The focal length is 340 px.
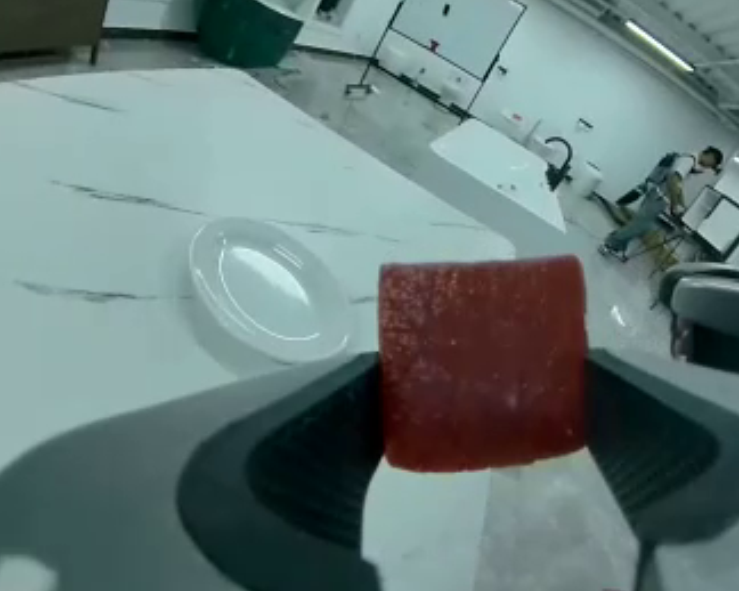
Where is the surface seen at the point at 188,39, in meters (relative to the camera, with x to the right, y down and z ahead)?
(-1.799, -2.086, 2.534)

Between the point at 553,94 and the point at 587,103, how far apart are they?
0.504m

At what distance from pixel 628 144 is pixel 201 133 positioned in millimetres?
5069

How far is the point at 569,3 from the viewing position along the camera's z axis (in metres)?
2.781

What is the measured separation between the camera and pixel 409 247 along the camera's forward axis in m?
0.484

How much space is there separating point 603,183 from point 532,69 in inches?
77.18

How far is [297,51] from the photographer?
374.6 cm

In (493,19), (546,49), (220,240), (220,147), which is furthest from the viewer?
(546,49)

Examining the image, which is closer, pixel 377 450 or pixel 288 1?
pixel 377 450

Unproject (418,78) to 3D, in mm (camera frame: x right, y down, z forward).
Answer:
(516, -2790, 3874)

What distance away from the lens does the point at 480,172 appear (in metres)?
1.485

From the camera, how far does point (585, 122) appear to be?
11.646 feet

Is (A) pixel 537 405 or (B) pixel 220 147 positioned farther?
(B) pixel 220 147

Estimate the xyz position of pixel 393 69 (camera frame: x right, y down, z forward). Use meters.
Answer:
(0.173, -2.944, 3.939)

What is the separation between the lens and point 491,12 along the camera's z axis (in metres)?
2.454

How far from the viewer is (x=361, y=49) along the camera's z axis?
4.533 meters

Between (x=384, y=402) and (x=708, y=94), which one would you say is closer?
(x=384, y=402)

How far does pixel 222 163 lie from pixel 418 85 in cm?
438.1

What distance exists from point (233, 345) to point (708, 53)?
5205 millimetres

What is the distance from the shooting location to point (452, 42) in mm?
2803

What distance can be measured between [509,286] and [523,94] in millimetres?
4860

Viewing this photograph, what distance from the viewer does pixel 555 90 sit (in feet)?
11.442

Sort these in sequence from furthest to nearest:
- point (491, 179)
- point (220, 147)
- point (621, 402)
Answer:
1. point (491, 179)
2. point (220, 147)
3. point (621, 402)
